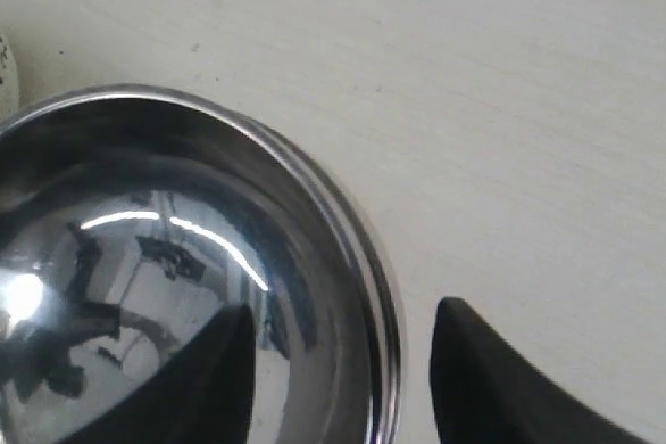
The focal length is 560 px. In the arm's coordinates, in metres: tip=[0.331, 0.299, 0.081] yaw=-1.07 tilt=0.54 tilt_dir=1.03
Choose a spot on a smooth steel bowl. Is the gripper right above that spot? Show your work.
Smooth steel bowl: at (149, 205)
Where the gripper would land: (353, 334)
Gap right in the image ~ -0.061 m
Gap up in the image ~ 0.031 m
Image right, in the arm's axes = (cos(yaw), sin(yaw)) = (cos(-1.07), sin(-1.07)) = (0.480, -0.877)
Image up, in the arm's axes = (-sin(yaw), cos(yaw)) = (0.877, 0.480)
Move = gap right * image right + gap up * image up = -0.061 * (0.480, -0.877) + 0.031 * (0.877, 0.480) = (-0.002, 0.068) m
New position = tip + move = (0.331, 0.299) + (-0.002, 0.068) = (0.329, 0.367) m
Length of the move = sqrt((-0.002)**2 + 0.068**2) = 0.068 m
Lined up (within 0.02 m)? 0.068 >= 0.02, so no
